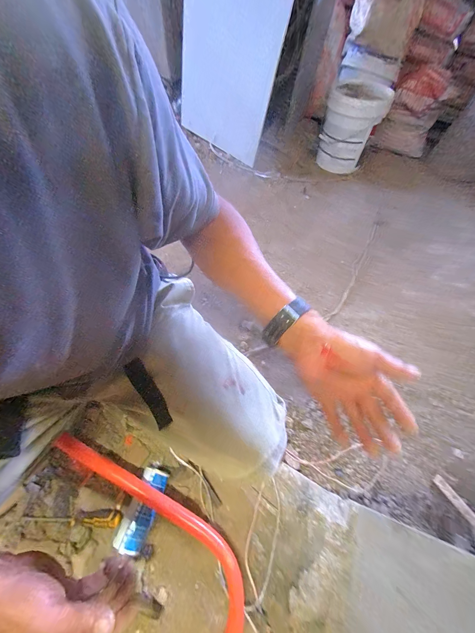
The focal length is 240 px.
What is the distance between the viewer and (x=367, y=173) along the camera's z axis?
138.2 centimetres

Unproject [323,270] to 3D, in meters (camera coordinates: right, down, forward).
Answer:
(0.362, -0.195, 1.019)

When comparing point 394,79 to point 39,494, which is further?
point 394,79

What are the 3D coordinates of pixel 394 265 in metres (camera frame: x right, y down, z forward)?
(0.664, -0.215, 1.016)

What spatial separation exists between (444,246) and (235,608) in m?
1.449

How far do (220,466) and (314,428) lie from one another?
460 mm

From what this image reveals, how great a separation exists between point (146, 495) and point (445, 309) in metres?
1.166

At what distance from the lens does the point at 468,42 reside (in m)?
1.351

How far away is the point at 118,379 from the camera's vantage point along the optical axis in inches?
16.68

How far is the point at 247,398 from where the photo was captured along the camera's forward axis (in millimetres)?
384

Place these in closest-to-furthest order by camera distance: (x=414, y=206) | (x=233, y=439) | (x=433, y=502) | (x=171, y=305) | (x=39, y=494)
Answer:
(x=233, y=439) < (x=171, y=305) < (x=39, y=494) < (x=433, y=502) < (x=414, y=206)

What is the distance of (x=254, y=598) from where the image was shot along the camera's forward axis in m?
0.504

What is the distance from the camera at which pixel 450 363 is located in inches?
33.27

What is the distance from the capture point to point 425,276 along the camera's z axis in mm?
1012

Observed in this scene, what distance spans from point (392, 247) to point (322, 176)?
59.9cm

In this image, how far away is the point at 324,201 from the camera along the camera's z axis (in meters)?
1.241

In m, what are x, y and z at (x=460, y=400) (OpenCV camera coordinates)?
(0.726, 0.274, 0.784)

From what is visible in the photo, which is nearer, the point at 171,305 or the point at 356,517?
the point at 171,305

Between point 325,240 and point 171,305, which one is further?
point 325,240

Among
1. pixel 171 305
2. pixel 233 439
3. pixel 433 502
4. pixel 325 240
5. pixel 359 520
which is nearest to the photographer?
pixel 233 439

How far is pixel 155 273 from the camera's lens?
438 millimetres

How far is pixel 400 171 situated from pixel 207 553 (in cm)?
192.4

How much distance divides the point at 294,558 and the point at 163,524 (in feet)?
1.030
